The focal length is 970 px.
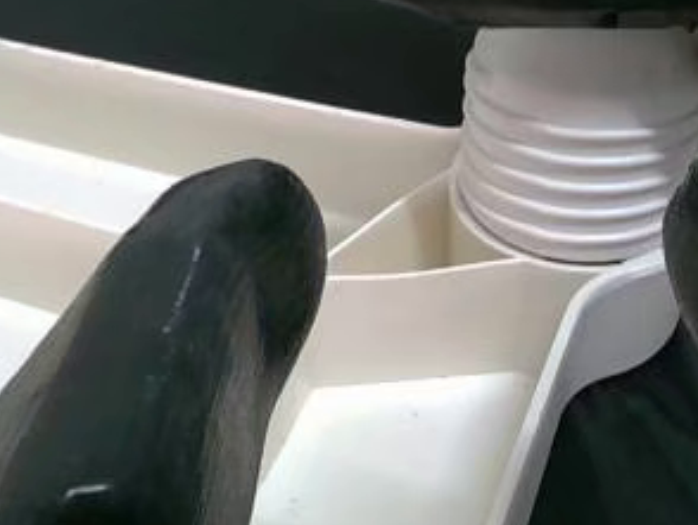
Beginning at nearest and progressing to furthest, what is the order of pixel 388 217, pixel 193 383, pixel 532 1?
pixel 193 383
pixel 532 1
pixel 388 217

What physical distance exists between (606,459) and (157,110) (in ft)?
0.49

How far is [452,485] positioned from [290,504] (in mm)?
31

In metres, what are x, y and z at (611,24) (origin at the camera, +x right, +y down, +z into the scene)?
(0.041, -0.037, 0.145)

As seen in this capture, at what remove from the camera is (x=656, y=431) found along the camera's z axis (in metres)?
0.21

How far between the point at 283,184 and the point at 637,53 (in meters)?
0.10

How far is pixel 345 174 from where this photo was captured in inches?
9.84

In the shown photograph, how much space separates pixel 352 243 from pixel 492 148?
0.127ft

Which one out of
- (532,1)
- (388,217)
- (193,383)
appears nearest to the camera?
(193,383)

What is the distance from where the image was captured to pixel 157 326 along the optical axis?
0.07 meters

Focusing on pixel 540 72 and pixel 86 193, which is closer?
pixel 540 72

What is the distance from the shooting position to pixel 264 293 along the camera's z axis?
0.08 m

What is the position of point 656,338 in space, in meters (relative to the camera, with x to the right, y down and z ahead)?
(0.069, 0.017, 0.215)

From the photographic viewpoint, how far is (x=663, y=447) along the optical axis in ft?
0.69

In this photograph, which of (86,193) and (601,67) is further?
(86,193)

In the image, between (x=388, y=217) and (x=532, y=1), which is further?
(x=388, y=217)

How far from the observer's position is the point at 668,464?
0.680 feet

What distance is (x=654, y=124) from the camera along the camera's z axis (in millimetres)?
178

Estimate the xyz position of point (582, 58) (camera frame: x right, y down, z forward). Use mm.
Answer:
(42, -37, 170)

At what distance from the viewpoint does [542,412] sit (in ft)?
0.58

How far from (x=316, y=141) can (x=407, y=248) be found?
43mm

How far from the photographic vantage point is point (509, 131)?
19.0cm
